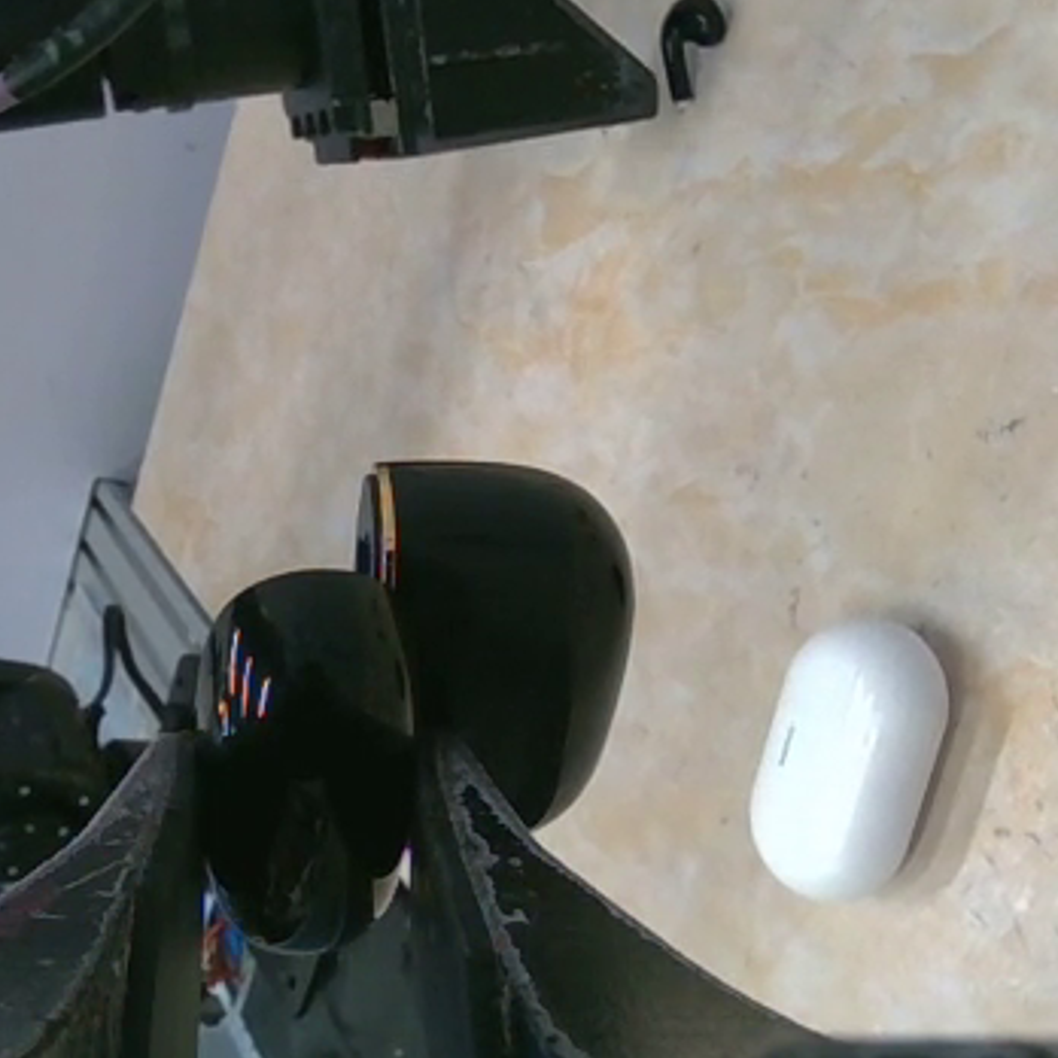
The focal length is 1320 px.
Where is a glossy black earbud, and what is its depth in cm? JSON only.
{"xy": [302, 664], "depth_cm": 12.6}
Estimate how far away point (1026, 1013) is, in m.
0.275
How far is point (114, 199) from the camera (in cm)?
76.1
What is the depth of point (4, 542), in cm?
82.6
